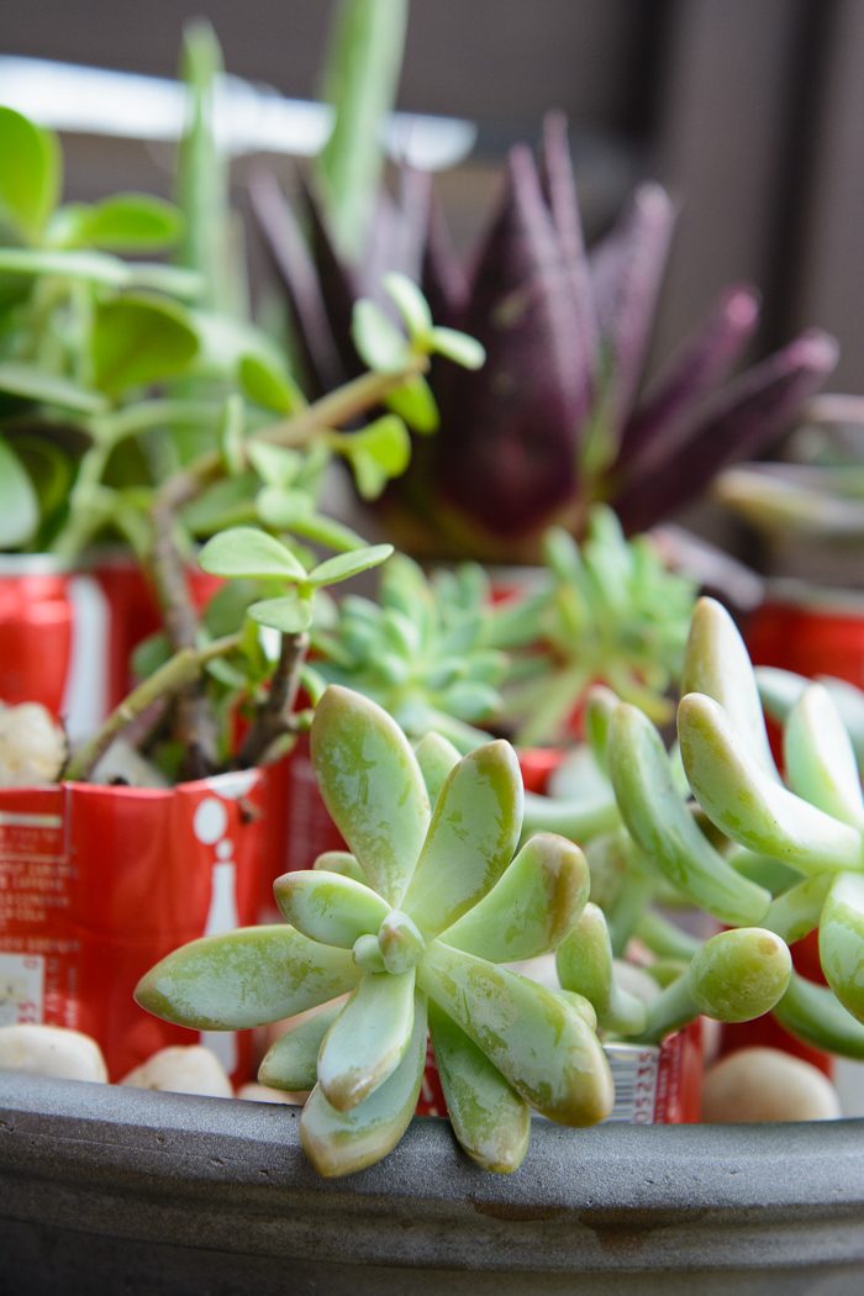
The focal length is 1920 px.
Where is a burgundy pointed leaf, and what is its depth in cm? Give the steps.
Position in the image: (517, 370)
Edge pixels: (506, 532), (527, 151)
Size in pixels = sqrt((527 - 506)^2 + (532 - 151)^2) = 382 px
True size: about 10.8 cm
Distance = focal length * true size / size in pixels = 1920 * 10.8 / 382 = 54.3 cm
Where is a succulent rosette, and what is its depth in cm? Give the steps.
Position in the image: (410, 954)
Edge pixels: (370, 701), (475, 1160)
Size in pixels = sqrt((475 - 370)^2 + (1160 - 701)^2) = 471 px
True size: about 8.1 cm
Distance = focal length * true size / size in pixels = 1920 * 8.1 / 471 = 33.0 cm
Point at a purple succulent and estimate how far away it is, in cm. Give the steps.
Position in the image: (544, 359)
Edge pixels: (269, 251), (767, 447)
Size in pixels = sqrt((767 - 269)^2 + (447 - 251)^2) = 535 px
True size: about 15.8 cm
Distance = focal length * true size / size in pixels = 1920 * 15.8 / 535 = 56.7 cm
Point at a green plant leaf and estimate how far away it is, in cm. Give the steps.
Position in the image: (246, 979)
Edge pixels: (135, 994), (356, 965)
Size in pixels = sqrt((356 - 135)^2 + (994 - 965)^2) = 223 px
True size: about 3.9 cm
Distance = focal length * true size / size in pixels = 1920 * 3.9 / 223 = 33.6 cm
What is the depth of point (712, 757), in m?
0.34
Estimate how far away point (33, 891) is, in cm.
39.1
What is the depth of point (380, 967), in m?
0.33
